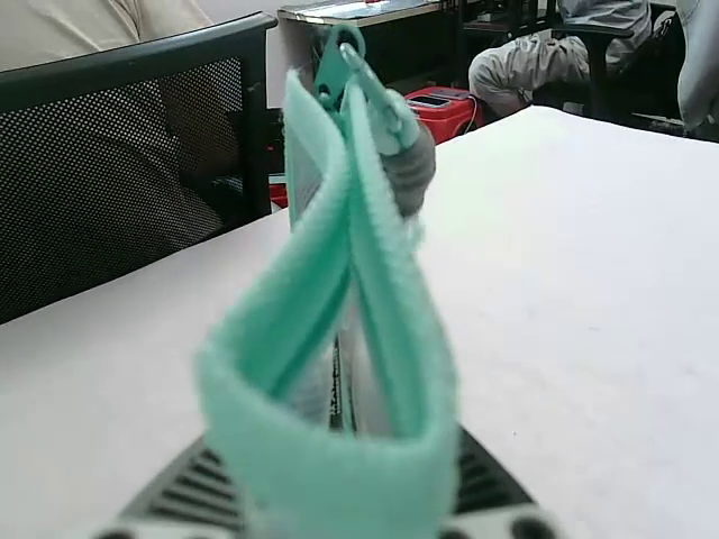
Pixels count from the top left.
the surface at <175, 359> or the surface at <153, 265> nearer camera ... the surface at <175, 359>
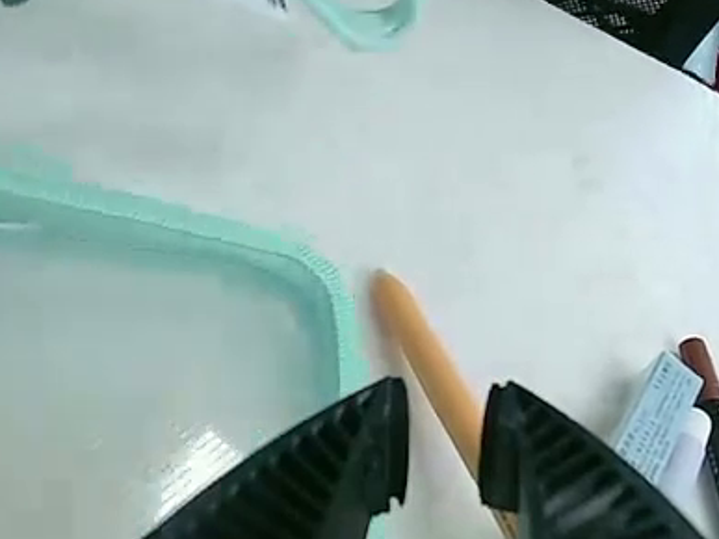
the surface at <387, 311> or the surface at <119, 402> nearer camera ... the surface at <119, 402>
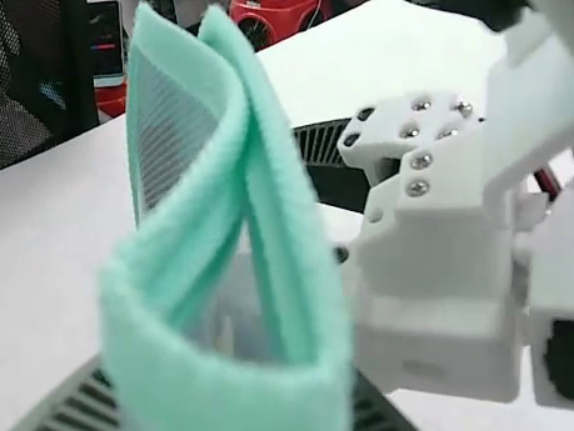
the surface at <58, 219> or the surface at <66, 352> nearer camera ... the surface at <66, 352>
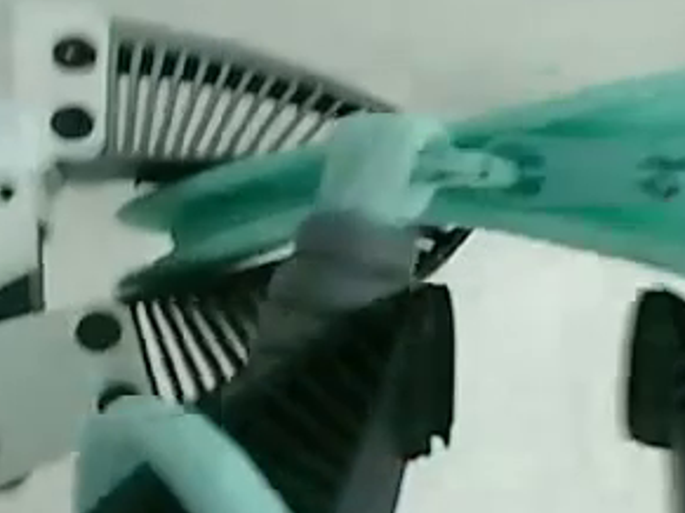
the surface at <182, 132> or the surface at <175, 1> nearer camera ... the surface at <182, 132>
